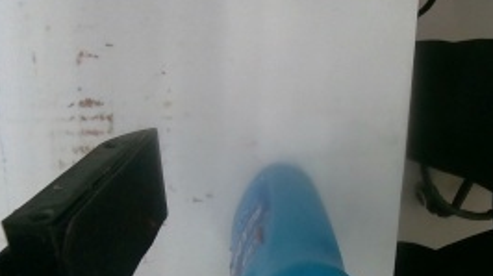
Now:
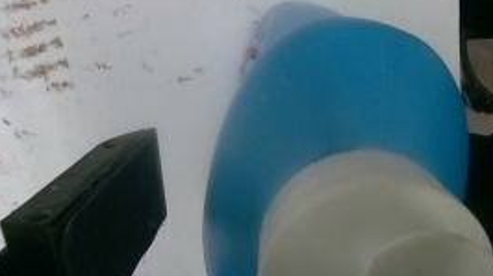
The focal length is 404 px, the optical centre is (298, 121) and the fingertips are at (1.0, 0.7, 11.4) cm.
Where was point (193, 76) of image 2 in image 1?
[205, 200]
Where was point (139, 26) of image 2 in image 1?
[174, 159]
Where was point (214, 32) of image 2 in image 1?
[226, 171]
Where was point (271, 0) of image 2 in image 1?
[271, 157]
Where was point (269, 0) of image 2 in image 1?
[269, 156]
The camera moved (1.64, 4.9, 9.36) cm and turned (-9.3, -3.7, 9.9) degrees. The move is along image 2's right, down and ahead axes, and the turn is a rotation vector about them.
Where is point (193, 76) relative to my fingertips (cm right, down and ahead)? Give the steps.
Same point in image 1: (205, 200)
Lens distortion: small
Without the rotation = (205, 200) rotated by (9.3, 3.7, -9.9) degrees = (243, 145)
Shift in y = 145 - 76 = 69 px
Pixels from centre = 145 - 121 = 24 px
Depth = (focal length * move down - pixels from centre * move ahead) / shift = (404 * 4.9 - 24 * 9.36) / 69 = (1979.6 - 224.64) / 69 = 1754.96 / 69 = 25.4 cm
Right of the camera = (x - centre x) * depth / focal length = (193 - 298) * 25.4 / 404 = -6.6 cm
Down from the camera = (y - centre y) * depth / focal length = (76 - 121) * 25.4 / 404 = -2.8 cm
From the fingertips = (right, down, depth) - fingertips = (-6.6, -2.8, 25.4) - (1.0, 0.7, 11.4) = (-7.6, -3.5, 14.0) cm
Between the fingers? no
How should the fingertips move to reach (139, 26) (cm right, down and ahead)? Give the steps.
Same point in image 1: (174, 159)
Lens distortion: small
Without the rotation = (174, 159) rotated by (9.3, 3.7, -9.9) degrees = (205, 112)
Shift in y = 112 - 26 = 86 px
Pixels from centre = 112 - 121 = -9 px
Depth = (focal length * move down - pixels from centre * move ahead) / shift = (404 * 4.9 - (-9) * 9.36) / 86 = (1979.6 - (-84.24)) / 86 = 2063.84 / 86 = 24.0 cm
Right of the camera = (x - centre x) * depth / focal length = (139 - 298) * 24.0 / 404 = -9.4 cm
Down from the camera = (y - centre y) * depth / focal length = (26 - 121) * 24.0 / 404 = -5.6 cm
From the fingertips = (right, down, depth) - fingertips = (-9.4, -5.6, 24.0) - (1.0, 0.7, 11.4) = (-10.4, -6.3, 12.6) cm
Between the fingers? no
